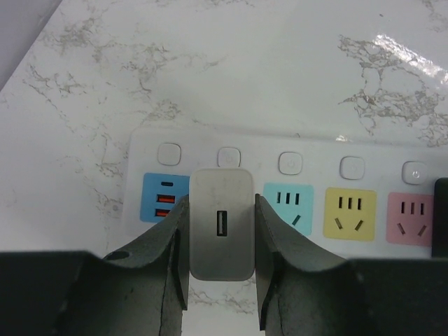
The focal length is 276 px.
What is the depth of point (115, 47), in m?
0.230
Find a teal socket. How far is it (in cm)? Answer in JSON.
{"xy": [290, 203], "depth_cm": 21.5}
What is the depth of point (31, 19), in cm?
22.7
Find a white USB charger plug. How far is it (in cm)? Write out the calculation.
Position in the image: (223, 242)
Edges: (221, 169), (221, 281)
Span in pixels = 281 − 169 = 112 px
Physical span ≈ 5.2 cm
Depth = focal length × physical span / span in pixels = 276 × 5.2 / 112 = 12.8 cm
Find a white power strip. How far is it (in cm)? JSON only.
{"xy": [252, 143], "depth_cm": 21.9}
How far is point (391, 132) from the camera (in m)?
0.215
